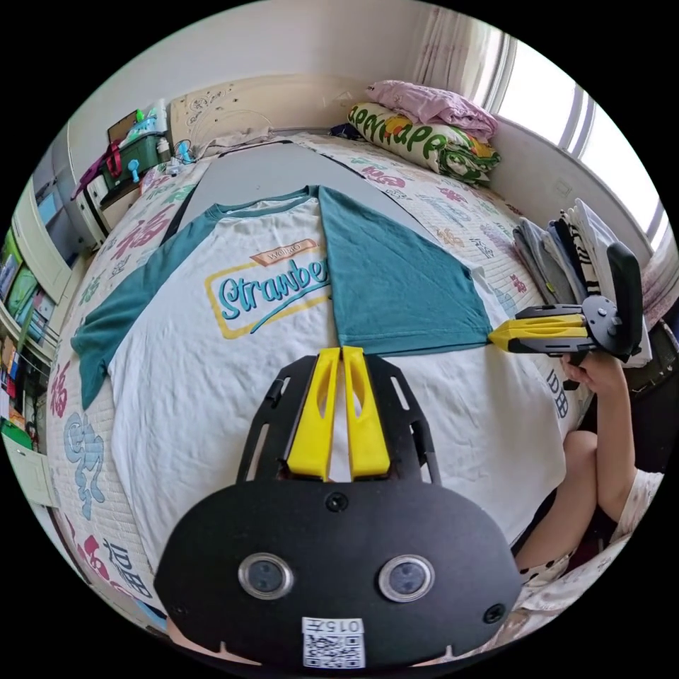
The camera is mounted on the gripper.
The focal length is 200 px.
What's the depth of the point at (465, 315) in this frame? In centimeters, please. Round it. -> 35 centimeters.
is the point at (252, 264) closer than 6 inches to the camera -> No.
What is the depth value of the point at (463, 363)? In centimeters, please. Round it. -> 30 centimeters.
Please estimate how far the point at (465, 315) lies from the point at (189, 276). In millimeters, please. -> 577 millimeters.
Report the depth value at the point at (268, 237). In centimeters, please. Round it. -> 40 centimeters.
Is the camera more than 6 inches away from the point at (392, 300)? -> Yes.
